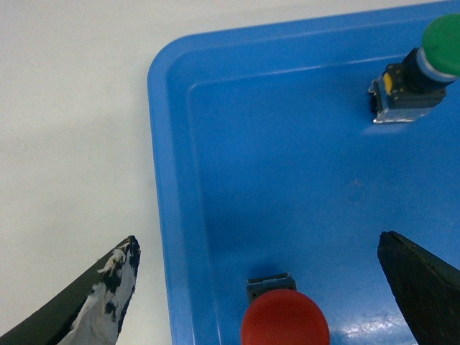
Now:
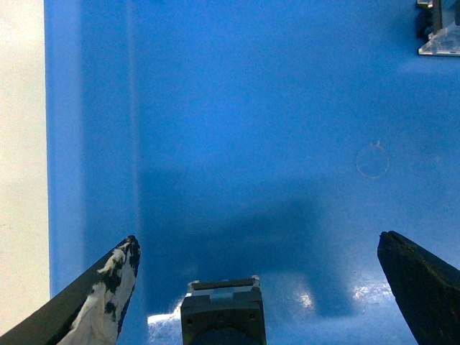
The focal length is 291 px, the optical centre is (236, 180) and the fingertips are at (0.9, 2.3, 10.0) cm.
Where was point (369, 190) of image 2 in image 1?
[354, 211]
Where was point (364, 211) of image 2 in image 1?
[353, 226]
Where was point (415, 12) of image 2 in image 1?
[367, 97]
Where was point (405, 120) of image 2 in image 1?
[371, 165]
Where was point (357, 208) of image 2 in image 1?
[348, 224]
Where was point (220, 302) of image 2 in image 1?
[269, 283]
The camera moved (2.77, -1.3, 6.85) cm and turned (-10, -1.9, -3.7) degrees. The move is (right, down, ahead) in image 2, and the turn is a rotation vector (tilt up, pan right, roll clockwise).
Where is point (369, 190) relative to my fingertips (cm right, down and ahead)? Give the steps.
Match in image 1: (354, 211)
Lens distortion: small
With the camera's turn undone = (354, 211) rotated by (10, 1.9, 3.7) degrees = (364, 168)
Shift in y = 168 - 190 = -22 px
Pixels from centre = 168 - 180 = -12 px
Depth = (focal length * move down - pixels from centre * move ahead) / shift = (291 * (-1.3) - (-12) * 6.85) / (-22) = (-378.3 - (-82.2)) / (-22) = -296.1 / (-22) = 13.5 cm
Right of the camera = (x - centre x) * depth / focal length = (369 - 236) * 13.5 / 291 = 6.2 cm
Down from the camera = (y - centre y) * depth / focal length = (190 - 180) * 13.5 / 291 = 0.5 cm
From the fingertips = (right, down, depth) - fingertips = (6.2, 0.5, 13.5) - (0.9, 2.3, 10.0) = (5.3, -1.8, 3.5) cm
Is that point where the fingertips would close? no
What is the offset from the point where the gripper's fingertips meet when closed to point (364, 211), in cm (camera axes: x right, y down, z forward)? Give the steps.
Match in image 1: (353, 226)
Lens distortion: small
With the camera's turn undone = (353, 226) rotated by (10, 1.9, 3.7) degrees = (361, 183)
Shift in y = 183 - 211 = -28 px
Pixels from centre = 183 - 180 = 3 px
Depth = (focal length * move down - pixels from centre * move ahead) / shift = (291 * (-1.3) - 3 * 6.85) / (-28) = (-378.3 - 20.55) / (-28) = -398.85 / (-28) = 14.2 cm
Right of the camera = (x - centre x) * depth / focal length = (364 - 236) * 14.2 / 291 = 6.2 cm
Down from the camera = (y - centre y) * depth / focal length = (211 - 180) * 14.2 / 291 = 1.5 cm
From the fingertips = (right, down, depth) - fingertips = (6.2, 1.5, 14.2) - (0.9, 2.3, 10.0) = (5.3, -0.8, 4.2) cm
Is that point where the fingertips would close? no
